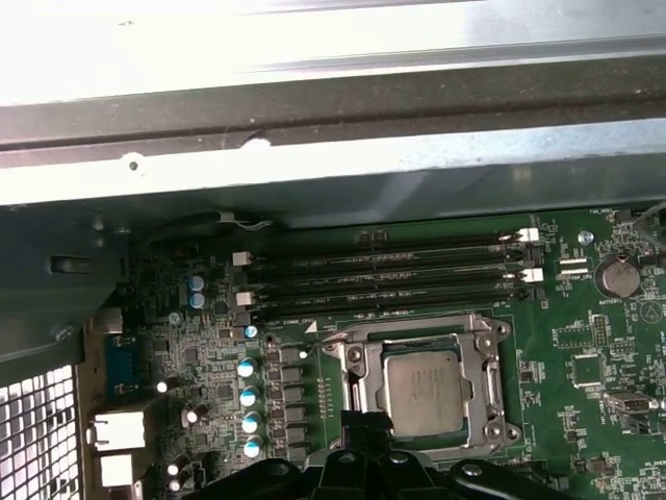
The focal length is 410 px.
Query: Tell me the distance from the camera to point (x=255, y=363). Reply in plain English.
Result: It's about 21.8 centimeters away.
Query: I need to know which of point (x=82, y=373) and point (x=518, y=393) is farther from the camera. Reply in plain English.
Result: It would be point (x=518, y=393).
Query: Please identify which of point (x=232, y=446) and point (x=132, y=136) is nearest the camera. Reply in plain English.
Result: Point (x=132, y=136), I think.
Query: Measure point (x=132, y=136) to point (x=74, y=277), straight line. Reply in plain English.
Result: My estimate is 9.6 centimeters.
Query: How far do you reckon point (x=232, y=446) is from point (x=518, y=393)? Reply in plain English.
Result: About 15.7 centimeters, straight-line.
Query: Can you estimate how far point (x=82, y=373) is from point (x=198, y=359)? Reply in plain English.
Result: Just about 5.4 centimeters.
Query: distance camera point (x=198, y=359)
Reply in plain English.
Result: 22.0 centimeters from the camera.
Query: Checking: how far is point (x=74, y=277) from my camera right now? Reply in plain English.
Result: Roughly 14.7 centimeters.
